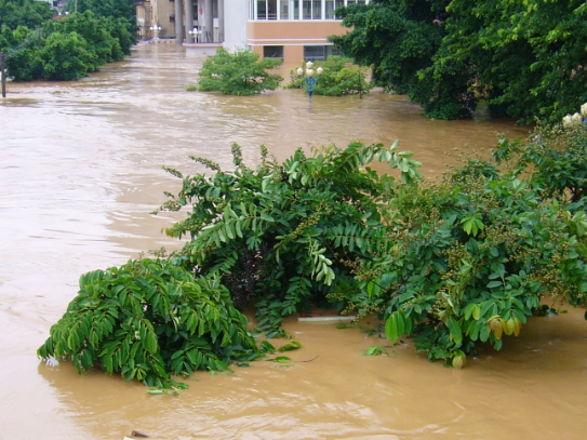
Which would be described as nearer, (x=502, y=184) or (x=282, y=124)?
(x=502, y=184)

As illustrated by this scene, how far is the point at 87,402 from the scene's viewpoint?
193 inches

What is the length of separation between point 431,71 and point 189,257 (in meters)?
16.2

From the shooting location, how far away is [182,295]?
5516 millimetres

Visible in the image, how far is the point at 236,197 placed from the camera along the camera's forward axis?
6821 millimetres

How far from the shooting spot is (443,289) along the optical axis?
5.41 meters

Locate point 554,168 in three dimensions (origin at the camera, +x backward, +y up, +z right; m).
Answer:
(-7.37, 0.53, 2.68)

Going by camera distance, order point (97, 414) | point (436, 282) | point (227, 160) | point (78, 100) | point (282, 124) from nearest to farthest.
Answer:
point (97, 414)
point (436, 282)
point (227, 160)
point (282, 124)
point (78, 100)

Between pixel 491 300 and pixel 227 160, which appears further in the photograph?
pixel 227 160

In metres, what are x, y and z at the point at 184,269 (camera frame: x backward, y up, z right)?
(-6.37, -0.44, -0.97)

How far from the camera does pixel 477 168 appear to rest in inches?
286

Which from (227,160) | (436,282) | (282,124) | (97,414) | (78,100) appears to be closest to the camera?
(97,414)

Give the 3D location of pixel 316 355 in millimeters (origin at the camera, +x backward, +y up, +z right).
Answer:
(-5883, -1108, 186)

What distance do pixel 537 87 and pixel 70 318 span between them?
15.3 meters

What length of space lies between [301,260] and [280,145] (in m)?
11.3

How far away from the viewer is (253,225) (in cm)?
650

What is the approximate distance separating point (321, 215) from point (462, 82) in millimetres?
16560

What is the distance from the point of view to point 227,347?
5696mm

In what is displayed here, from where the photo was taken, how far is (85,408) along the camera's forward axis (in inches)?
190

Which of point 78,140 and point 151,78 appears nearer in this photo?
point 78,140

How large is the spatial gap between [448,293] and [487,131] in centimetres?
1594

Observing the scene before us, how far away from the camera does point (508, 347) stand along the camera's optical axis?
5.99 metres

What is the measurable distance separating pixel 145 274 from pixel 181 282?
0.93 ft
